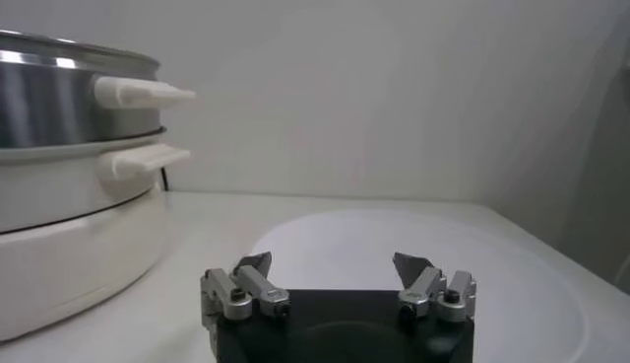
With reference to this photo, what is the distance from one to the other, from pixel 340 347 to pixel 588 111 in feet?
2.406

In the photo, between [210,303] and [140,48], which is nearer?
[210,303]

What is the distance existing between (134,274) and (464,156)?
588 mm

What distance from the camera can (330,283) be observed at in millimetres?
344

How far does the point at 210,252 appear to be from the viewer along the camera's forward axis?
1.326ft

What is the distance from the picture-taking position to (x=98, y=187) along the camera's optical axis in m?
0.273

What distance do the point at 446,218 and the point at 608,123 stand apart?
1.267ft

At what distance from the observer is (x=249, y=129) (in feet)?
2.021

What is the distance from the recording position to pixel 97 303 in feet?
0.976

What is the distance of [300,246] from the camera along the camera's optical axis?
0.390 m

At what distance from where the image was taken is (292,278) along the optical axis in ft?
1.119

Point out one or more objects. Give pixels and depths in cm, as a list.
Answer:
- steamer [59,98]: 23.6 cm
- white plate [394,237]: 43.6 cm

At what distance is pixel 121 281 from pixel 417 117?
53.4 centimetres

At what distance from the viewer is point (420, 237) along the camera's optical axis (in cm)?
43.2

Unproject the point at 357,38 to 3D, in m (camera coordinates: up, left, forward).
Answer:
(0.256, -0.070, 0.573)

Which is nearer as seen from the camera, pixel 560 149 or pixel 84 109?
pixel 84 109

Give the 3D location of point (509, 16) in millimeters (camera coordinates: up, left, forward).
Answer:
(295, -339, 567)

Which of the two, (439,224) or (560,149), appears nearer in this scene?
(439,224)
